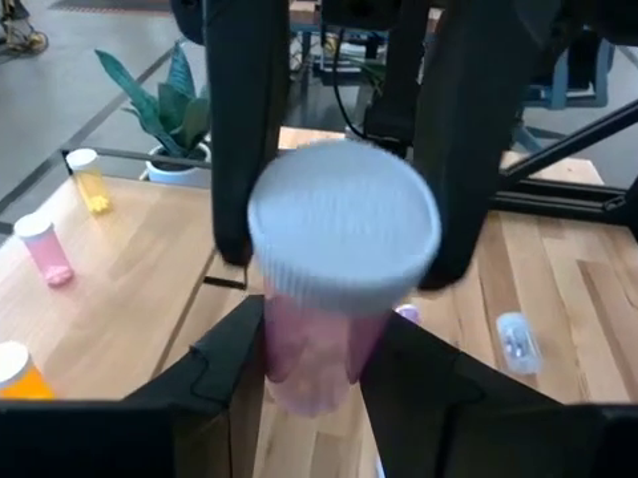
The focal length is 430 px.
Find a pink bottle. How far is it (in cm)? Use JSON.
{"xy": [33, 226], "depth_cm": 33.0}
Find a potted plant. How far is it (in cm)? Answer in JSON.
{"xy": [173, 114], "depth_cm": 56.8}
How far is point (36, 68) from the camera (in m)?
3.273
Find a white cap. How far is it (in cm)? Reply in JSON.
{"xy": [344, 218], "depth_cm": 6.7}
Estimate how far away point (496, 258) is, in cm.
59.4
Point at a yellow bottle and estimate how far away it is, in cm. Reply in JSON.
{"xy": [81, 159], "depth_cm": 40.6}
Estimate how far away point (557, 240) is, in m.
0.620
